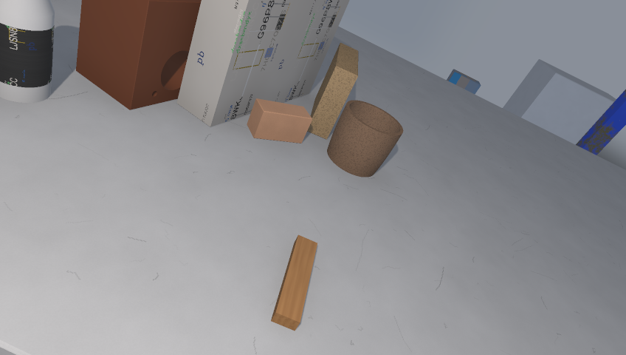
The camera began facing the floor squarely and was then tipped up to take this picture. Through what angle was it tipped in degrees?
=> 59°
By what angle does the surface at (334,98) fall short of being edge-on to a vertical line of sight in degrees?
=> 0°
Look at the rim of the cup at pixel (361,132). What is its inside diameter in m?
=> 0.066 meters
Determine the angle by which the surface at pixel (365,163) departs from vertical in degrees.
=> 5°
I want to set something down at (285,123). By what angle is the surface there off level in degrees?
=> 90°
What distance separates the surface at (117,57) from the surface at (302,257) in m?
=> 0.258 meters
